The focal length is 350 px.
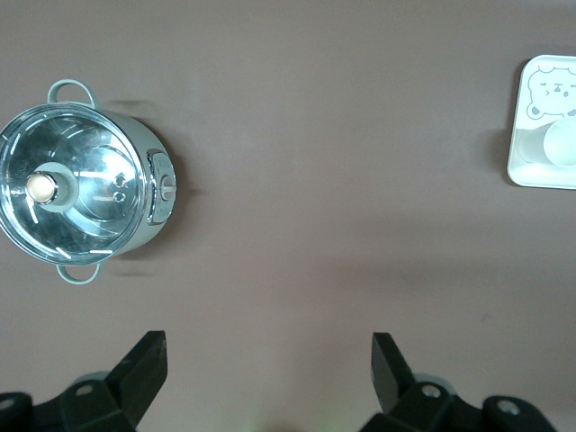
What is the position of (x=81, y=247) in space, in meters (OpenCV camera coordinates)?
(-0.338, 0.045, 0.559)

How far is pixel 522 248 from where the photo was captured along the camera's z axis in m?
0.639

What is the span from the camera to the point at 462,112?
611mm

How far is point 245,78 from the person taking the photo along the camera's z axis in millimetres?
616

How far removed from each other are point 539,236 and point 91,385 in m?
0.739

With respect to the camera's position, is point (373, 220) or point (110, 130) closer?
point (110, 130)

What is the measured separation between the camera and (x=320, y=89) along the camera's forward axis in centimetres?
61.5

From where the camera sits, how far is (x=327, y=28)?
1.971 feet

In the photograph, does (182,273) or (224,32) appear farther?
(182,273)

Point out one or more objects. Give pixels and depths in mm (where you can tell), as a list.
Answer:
- glass lid [81, 193]
- tray [526, 172]: 612 mm

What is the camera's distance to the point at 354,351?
26.63 inches

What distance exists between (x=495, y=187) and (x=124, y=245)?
0.638 meters

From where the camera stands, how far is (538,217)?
63.1 centimetres

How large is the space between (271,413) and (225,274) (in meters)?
0.303

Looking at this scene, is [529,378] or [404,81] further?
[529,378]

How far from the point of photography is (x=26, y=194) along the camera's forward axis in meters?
0.542

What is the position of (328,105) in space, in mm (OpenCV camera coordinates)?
(66, -202, 618)

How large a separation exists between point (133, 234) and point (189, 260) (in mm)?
152
